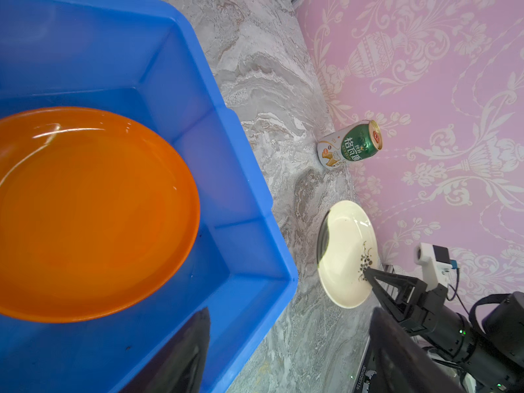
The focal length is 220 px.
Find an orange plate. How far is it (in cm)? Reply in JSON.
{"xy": [89, 210], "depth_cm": 17.3}
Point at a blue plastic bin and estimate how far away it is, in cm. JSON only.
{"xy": [112, 55], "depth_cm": 16.7}
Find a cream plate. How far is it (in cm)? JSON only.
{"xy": [346, 243], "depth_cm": 36.7}
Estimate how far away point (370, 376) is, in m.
0.435
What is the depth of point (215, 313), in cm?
20.8
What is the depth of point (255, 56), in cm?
36.9
